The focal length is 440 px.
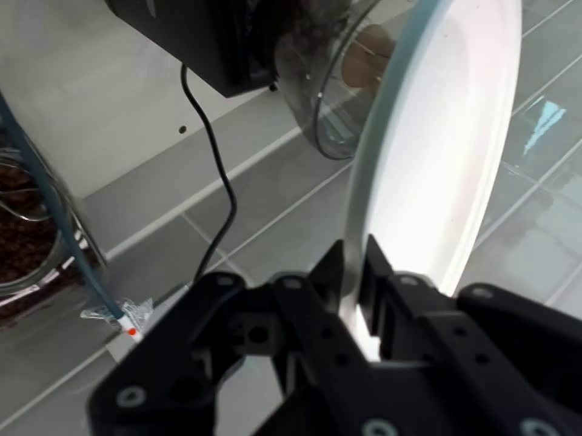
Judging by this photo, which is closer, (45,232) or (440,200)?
(440,200)

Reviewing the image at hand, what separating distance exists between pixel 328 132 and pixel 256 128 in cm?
41.2

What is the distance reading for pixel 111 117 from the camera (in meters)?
0.57

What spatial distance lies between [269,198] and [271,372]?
0.52 meters

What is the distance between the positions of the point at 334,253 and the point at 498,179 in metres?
0.59

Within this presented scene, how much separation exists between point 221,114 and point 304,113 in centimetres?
43.7

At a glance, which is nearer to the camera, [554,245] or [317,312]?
[317,312]

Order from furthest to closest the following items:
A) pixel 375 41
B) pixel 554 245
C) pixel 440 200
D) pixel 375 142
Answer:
pixel 554 245 > pixel 375 41 > pixel 440 200 > pixel 375 142

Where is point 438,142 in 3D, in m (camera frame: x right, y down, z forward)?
(0.069, -0.036, 0.213)

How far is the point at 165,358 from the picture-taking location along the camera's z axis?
0.09m

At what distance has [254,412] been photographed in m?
0.11

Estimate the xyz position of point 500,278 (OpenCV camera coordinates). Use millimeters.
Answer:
(263, 77, 577)

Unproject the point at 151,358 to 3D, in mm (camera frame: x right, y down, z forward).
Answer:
(-29, 30, 91)

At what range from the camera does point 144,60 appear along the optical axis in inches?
21.73

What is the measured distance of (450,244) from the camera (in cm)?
25.6

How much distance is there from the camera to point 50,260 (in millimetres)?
387

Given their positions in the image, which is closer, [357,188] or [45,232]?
[357,188]

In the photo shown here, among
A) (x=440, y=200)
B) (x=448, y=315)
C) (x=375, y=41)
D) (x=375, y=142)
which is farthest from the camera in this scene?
(x=375, y=41)

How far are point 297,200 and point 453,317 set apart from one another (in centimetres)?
53.4

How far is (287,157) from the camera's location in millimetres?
678

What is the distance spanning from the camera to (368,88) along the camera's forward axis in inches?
12.02

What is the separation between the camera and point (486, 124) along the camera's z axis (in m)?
0.23

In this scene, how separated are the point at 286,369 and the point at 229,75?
0.30 m
